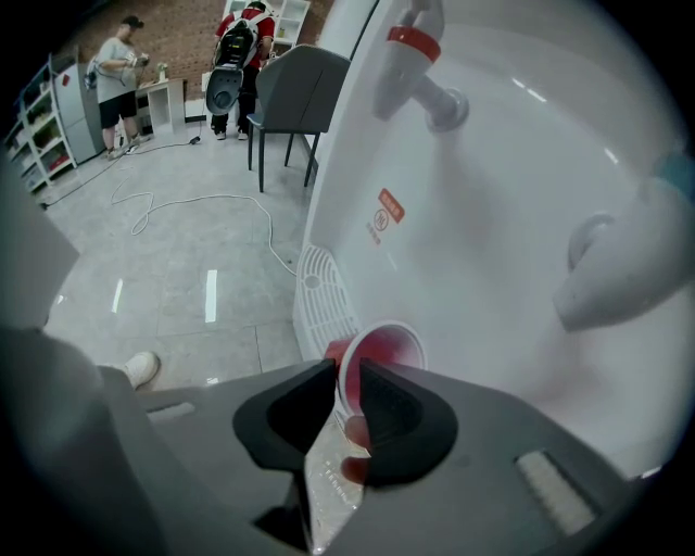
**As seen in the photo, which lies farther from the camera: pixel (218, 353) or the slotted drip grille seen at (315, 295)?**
pixel (218, 353)

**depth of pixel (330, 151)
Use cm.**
12.6cm

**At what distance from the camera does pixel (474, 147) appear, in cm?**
5.8cm

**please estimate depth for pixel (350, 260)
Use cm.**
17.9cm

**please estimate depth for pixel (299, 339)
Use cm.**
52.6cm

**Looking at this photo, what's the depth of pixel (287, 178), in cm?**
105.8cm

